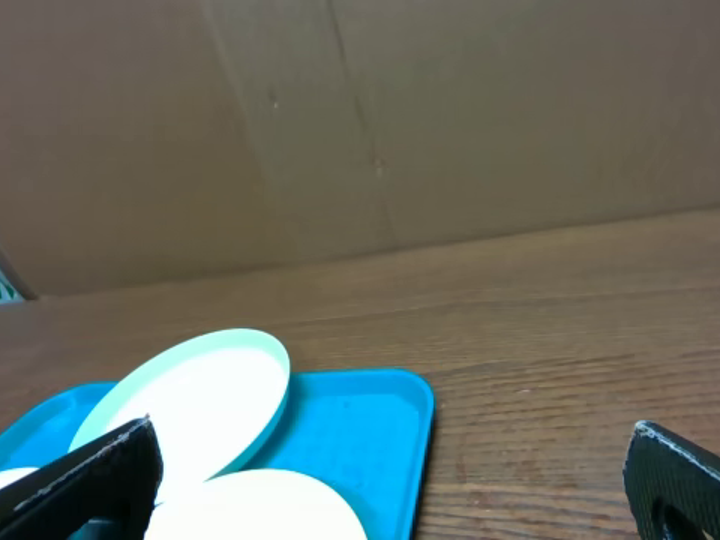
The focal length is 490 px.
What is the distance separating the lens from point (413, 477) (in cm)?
30.2

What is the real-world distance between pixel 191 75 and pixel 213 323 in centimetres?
30.3

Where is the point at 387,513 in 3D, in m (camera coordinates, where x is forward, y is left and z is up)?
(0.295, -0.017, -0.148)

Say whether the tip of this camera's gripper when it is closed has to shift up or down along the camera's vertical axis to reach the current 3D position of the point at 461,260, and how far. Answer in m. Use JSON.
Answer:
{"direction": "up", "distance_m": 0.046}

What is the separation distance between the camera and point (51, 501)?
6.9cm

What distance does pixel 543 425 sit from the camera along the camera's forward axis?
1.048 feet

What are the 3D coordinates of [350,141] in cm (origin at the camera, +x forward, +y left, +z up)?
(58.8, 1.1, 15.5)

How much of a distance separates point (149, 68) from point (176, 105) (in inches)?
2.04

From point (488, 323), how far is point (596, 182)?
0.223 m

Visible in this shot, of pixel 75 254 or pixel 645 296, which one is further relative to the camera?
pixel 75 254

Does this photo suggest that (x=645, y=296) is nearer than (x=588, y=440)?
No

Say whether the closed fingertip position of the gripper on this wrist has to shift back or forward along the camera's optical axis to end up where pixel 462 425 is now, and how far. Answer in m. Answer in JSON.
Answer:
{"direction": "forward", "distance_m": 0.247}

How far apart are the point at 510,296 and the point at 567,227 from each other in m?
0.156

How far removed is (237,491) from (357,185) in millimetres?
394

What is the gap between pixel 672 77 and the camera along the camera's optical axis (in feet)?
1.484

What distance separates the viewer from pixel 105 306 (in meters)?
0.765

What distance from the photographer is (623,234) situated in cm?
51.5

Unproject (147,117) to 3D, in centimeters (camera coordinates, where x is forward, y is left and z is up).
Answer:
(65.5, 27.8, 20.1)

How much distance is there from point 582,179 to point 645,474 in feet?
1.661

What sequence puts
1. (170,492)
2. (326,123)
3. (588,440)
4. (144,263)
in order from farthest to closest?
1. (144,263)
2. (326,123)
3. (170,492)
4. (588,440)

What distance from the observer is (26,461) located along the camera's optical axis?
45.0 centimetres

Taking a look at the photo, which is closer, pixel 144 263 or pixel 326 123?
pixel 326 123

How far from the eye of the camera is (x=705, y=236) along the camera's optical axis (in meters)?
0.464

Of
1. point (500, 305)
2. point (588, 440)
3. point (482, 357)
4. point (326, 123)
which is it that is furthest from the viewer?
point (326, 123)

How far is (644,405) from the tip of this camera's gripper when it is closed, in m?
0.286

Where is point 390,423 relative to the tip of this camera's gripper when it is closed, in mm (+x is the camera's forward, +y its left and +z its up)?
(268, -18, -80)

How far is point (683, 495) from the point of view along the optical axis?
0.241ft
